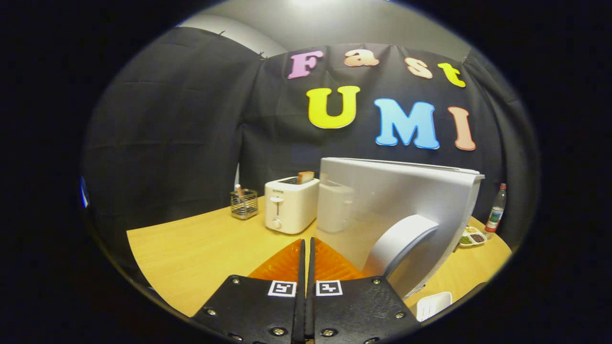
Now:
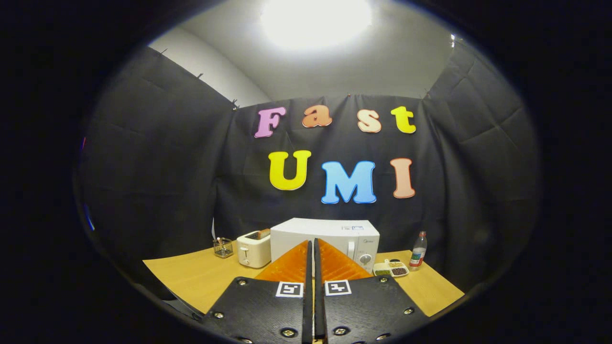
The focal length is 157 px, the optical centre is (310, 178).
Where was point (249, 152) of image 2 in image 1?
[283, 93]
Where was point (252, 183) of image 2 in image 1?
[286, 124]
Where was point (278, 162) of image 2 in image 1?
[320, 98]
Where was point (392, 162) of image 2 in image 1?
[450, 109]
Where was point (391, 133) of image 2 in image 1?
[443, 82]
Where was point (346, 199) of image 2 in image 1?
[406, 142]
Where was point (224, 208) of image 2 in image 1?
[251, 157]
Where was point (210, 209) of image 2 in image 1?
[233, 160]
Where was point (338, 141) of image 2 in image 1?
[389, 81]
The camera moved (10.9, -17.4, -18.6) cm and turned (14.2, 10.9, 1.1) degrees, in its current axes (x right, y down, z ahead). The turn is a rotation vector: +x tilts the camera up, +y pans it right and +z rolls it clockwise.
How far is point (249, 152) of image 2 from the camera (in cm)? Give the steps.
Match in image 1: (283, 93)
Lens distortion: too large to triangulate
Estimated depth ≈ 111.7 cm
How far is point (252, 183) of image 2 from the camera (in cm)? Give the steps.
Match in image 1: (286, 124)
Lens distortion: too large to triangulate
Estimated depth ≈ 104.7 cm
